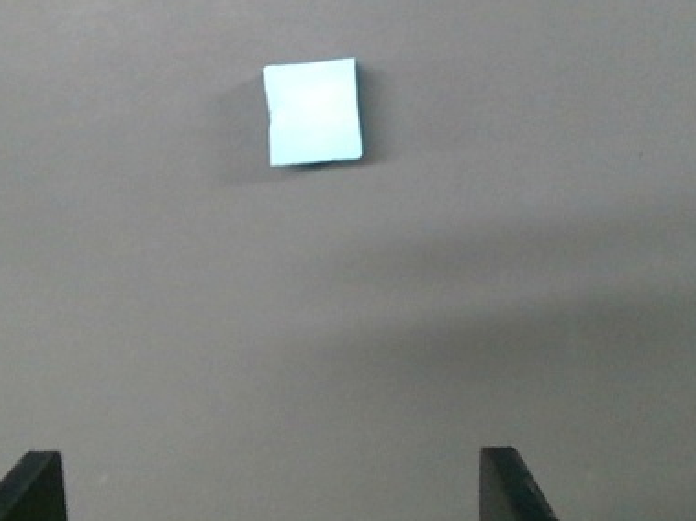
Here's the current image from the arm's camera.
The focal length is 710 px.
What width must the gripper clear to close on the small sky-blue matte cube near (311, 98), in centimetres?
5.6
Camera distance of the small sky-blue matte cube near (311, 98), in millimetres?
460
